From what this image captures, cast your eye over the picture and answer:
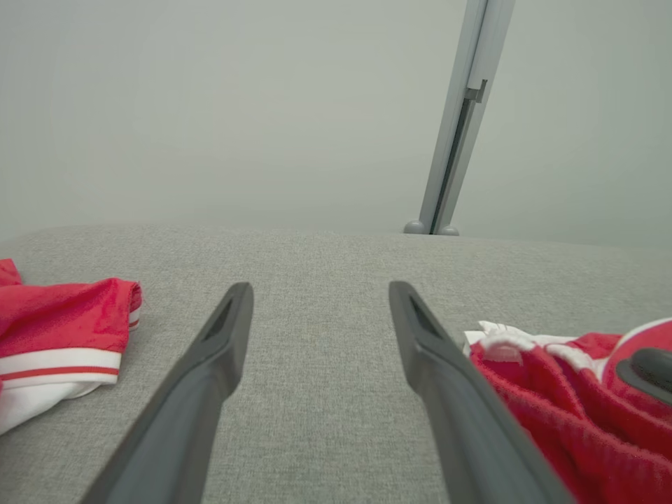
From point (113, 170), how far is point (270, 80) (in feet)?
1.140

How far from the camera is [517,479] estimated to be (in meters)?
0.051

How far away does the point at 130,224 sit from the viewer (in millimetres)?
383

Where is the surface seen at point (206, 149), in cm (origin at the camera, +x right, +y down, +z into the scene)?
(-23.5, -18.7, 62.6)

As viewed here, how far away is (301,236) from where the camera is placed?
0.363 meters

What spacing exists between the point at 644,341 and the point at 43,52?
825mm

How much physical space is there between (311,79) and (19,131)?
543 mm

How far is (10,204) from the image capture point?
672 millimetres

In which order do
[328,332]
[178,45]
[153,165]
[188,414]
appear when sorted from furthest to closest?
[153,165] → [178,45] → [328,332] → [188,414]

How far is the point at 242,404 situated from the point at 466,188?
23.57 inches

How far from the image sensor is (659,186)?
2.121 ft

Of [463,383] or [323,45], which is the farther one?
[323,45]

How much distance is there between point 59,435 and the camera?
0.157 m

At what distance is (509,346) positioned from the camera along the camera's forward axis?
0.678 feet

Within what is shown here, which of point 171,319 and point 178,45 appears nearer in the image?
point 171,319

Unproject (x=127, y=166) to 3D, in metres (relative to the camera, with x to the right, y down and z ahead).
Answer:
(-0.395, -0.161, 0.640)

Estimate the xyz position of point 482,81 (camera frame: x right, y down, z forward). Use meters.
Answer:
(0.238, -0.277, 0.567)

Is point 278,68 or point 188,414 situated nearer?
point 188,414

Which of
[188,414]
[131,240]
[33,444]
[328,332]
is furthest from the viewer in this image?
[131,240]

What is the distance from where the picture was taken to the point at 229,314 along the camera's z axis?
8.7cm

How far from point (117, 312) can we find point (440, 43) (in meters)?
0.584

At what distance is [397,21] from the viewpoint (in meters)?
0.532

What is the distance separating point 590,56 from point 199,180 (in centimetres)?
69.2
